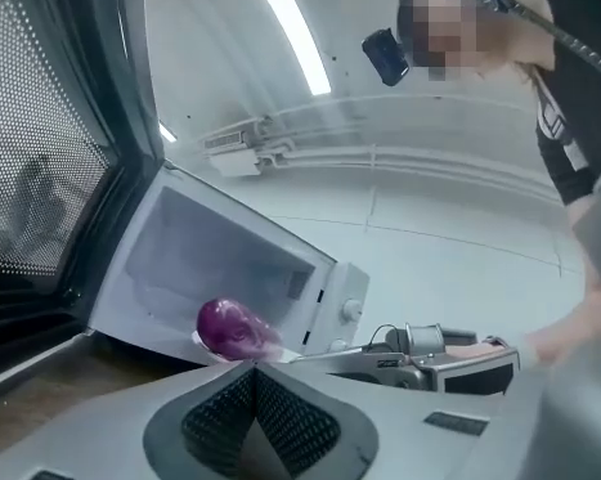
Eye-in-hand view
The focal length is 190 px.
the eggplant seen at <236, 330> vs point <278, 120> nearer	The eggplant seen at <236, 330>.
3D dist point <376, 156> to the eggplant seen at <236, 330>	2474 mm.
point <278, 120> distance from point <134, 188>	2986 mm.
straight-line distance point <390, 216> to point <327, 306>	2234 mm.
